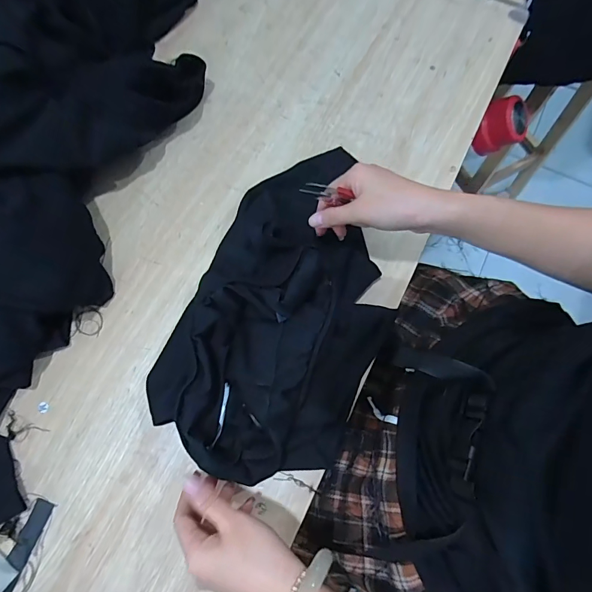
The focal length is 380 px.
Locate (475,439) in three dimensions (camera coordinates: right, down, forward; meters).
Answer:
(0.148, 0.118, 0.315)

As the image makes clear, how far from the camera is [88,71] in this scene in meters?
0.438

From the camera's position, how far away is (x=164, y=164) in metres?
0.502

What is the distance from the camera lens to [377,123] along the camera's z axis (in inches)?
20.82

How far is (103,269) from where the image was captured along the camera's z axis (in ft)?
1.430

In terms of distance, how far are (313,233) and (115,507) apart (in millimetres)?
352

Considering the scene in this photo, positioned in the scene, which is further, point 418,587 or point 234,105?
point 234,105

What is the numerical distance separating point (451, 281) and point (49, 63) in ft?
1.690

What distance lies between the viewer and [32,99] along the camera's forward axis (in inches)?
15.55

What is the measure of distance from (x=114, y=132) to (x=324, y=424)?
403 mm

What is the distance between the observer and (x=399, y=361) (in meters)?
0.399

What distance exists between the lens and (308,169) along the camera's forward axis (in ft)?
1.586

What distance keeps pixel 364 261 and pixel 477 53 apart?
37.8cm

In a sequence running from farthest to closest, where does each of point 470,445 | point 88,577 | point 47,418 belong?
point 47,418, point 88,577, point 470,445

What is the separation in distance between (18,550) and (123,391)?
0.174 metres

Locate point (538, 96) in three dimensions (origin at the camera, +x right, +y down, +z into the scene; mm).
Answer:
(516, -424, 848)

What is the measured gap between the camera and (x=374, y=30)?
0.573 meters

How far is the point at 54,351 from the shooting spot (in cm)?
41.6

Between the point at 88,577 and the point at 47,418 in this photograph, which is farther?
the point at 47,418

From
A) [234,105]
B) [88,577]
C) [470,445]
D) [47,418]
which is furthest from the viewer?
[234,105]

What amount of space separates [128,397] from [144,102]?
0.343 m

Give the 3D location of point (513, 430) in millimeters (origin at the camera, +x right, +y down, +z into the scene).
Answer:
(163, 101, 287)
